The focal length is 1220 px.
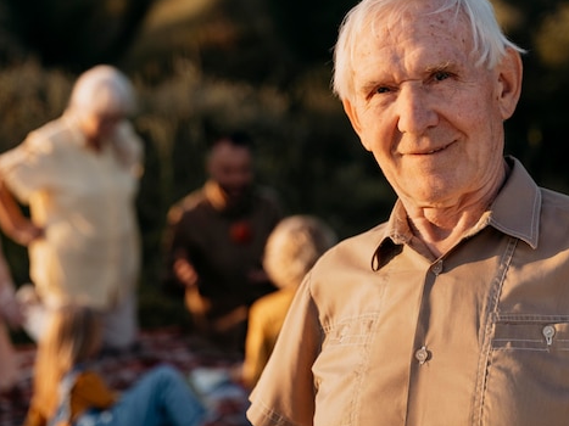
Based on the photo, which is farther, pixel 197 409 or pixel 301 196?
pixel 301 196

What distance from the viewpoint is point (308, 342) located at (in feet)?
6.62

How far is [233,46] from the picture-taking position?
454 inches

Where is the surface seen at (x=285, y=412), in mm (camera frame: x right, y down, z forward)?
(2, 329, 2021)

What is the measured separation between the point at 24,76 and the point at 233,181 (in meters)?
3.95

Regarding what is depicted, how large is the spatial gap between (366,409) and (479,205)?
36cm

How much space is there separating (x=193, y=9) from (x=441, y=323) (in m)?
10.2

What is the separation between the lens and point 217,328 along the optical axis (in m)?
7.10

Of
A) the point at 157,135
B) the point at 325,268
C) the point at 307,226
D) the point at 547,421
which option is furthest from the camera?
the point at 157,135

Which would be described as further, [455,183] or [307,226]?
[307,226]

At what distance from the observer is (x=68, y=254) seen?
673 centimetres

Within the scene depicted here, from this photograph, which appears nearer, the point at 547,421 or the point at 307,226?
the point at 547,421

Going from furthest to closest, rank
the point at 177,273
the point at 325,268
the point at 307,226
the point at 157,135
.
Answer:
the point at 157,135, the point at 177,273, the point at 307,226, the point at 325,268

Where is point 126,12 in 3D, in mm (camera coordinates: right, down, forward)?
(-1599, -2024, 12338)

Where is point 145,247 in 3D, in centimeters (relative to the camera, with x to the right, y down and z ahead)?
(-105, 26, 927)

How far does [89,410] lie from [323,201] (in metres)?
4.57

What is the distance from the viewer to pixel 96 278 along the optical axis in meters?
6.91

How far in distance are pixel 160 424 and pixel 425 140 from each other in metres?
3.56

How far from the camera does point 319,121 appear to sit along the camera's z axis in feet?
34.2

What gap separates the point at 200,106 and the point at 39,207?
12.4 ft

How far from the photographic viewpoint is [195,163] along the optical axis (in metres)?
9.67

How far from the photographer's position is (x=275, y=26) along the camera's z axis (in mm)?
11516

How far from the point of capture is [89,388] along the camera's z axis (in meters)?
5.18
